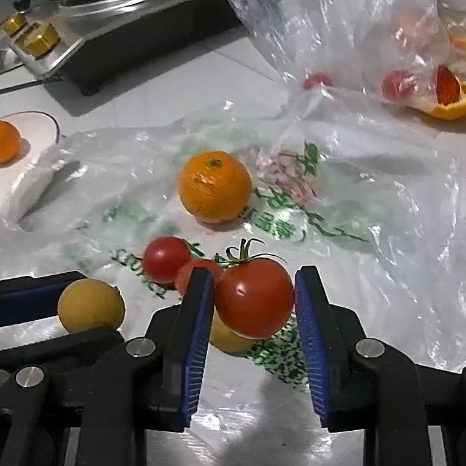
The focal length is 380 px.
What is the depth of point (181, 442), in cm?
13.7
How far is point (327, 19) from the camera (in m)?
0.286
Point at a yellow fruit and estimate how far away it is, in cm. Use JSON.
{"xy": [87, 303], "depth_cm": 12.1}
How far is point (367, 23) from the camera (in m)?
0.277
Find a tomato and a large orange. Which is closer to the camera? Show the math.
Tomato: pixel (165, 254), depth ≈ 19.4 cm
Large orange: pixel (212, 180), depth ≈ 21.6 cm
Compare the depths: 19.4 < 21.6
Closer: tomato
